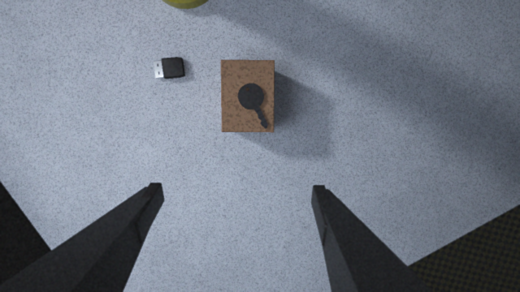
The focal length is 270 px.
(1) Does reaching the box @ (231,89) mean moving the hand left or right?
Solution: left
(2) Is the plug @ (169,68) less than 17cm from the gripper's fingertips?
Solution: no
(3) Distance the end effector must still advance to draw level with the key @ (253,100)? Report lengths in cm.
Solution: 17.6cm
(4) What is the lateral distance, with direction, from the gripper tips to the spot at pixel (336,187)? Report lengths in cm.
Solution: right by 11.0cm
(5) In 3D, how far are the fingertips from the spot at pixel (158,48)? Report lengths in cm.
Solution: 28.2cm
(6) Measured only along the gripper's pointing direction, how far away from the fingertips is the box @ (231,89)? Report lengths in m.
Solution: 0.182m
